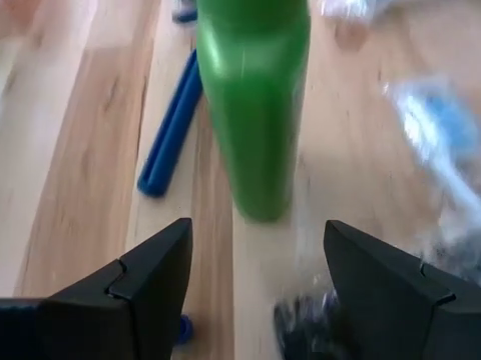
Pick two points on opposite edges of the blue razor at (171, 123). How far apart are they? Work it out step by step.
Actual span ~ 1.2 cm
Edges: (163, 120), (188, 129)
Span in pixels = sqrt((188 - 163)**2 + (129 - 120)**2) = 27 px
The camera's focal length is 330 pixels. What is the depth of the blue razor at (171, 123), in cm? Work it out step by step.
Depth = focal length * actual span / span in pixels = 330 * 1.2 / 27 = 14.7 cm
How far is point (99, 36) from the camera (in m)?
0.199
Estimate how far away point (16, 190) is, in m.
0.152
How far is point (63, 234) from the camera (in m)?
0.139
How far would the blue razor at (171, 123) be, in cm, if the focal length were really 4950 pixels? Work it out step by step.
Depth = focal length * actual span / span in pixels = 4950 * 1.2 / 27 = 220.0 cm
